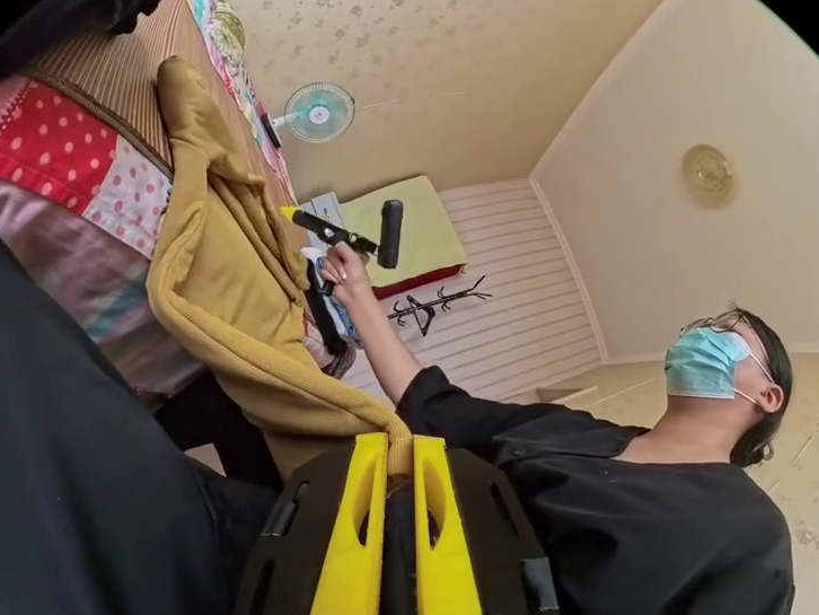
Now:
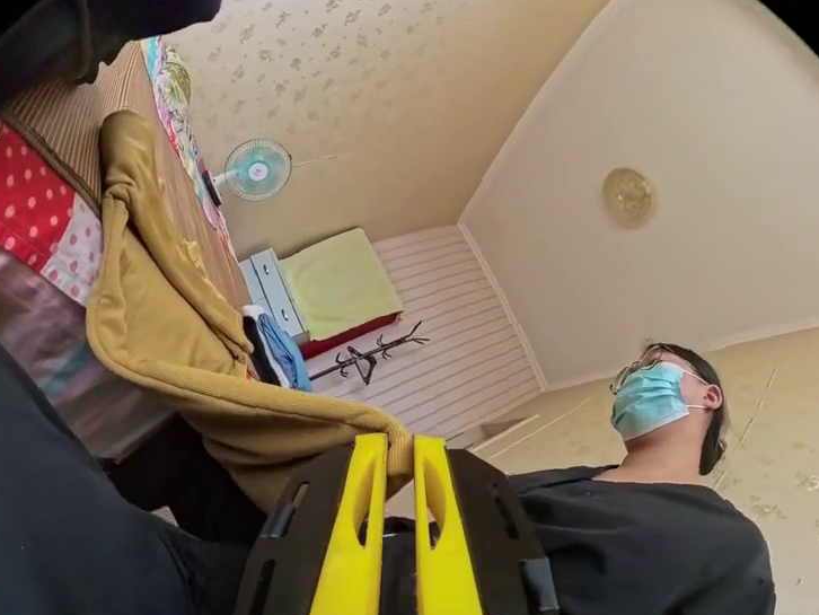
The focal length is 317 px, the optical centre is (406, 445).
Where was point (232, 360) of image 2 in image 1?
[289, 303]
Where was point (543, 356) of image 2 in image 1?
[607, 326]
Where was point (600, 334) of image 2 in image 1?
[669, 313]
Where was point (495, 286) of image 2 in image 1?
[565, 247]
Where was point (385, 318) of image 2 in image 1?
[447, 270]
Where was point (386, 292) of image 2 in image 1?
[450, 243]
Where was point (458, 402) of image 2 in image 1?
[515, 363]
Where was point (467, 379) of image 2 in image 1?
[527, 341]
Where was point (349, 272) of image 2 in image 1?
[412, 220]
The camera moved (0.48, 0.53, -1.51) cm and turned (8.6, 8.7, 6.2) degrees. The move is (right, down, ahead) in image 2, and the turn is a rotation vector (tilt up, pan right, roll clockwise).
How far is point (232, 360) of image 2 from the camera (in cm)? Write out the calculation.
Match in image 1: (289, 303)
Lens distortion: too large to triangulate
Depth by eye ~ 59.9 cm
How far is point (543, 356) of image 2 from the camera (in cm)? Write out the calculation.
Match in image 1: (607, 326)
Lens distortion: too large to triangulate
Depth by eye ~ 336.7 cm
